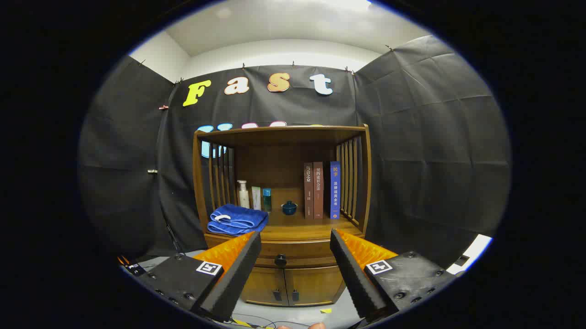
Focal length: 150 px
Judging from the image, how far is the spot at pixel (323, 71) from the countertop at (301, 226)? 155.0 cm
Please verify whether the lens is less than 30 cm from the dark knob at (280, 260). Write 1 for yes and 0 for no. 0
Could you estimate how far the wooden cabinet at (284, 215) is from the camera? 64.2 cm
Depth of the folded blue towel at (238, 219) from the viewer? 45.5 cm
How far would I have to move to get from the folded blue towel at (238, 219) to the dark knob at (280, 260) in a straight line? 20.9 cm
